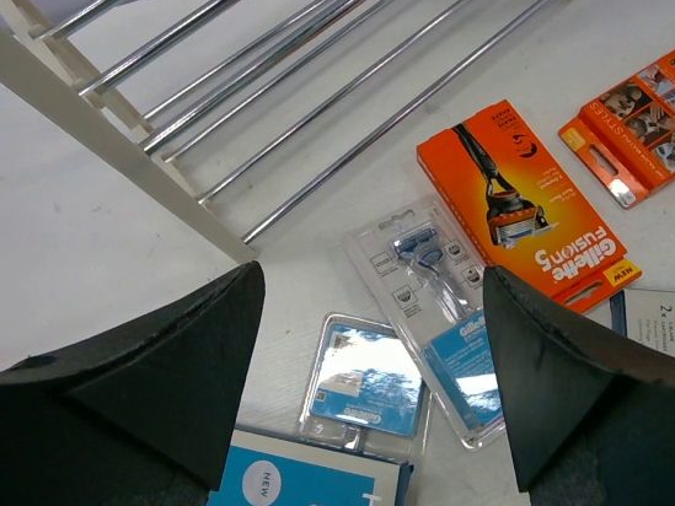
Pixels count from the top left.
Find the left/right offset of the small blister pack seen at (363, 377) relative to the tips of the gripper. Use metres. left by 0.017 meters
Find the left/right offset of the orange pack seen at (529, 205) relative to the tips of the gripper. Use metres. right by 0.120 meters
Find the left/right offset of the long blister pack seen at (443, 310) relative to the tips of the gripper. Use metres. right by 0.045 meters
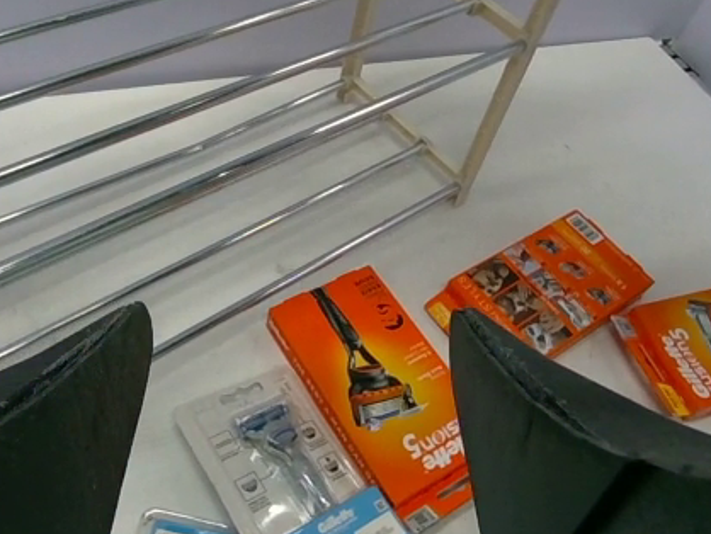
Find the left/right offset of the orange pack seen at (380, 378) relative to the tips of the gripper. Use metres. right by 0.044 meters
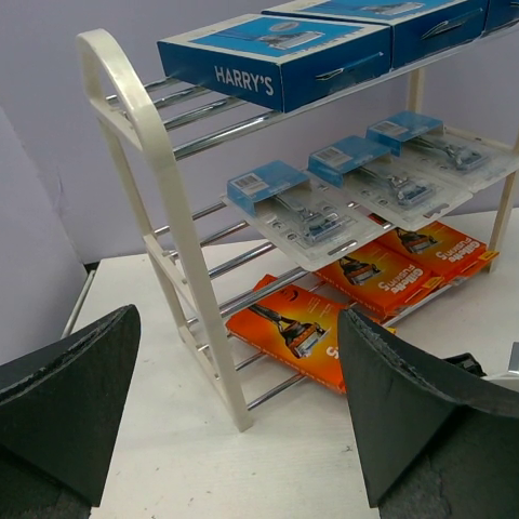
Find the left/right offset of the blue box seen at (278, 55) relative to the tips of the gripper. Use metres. right by 0.019 meters
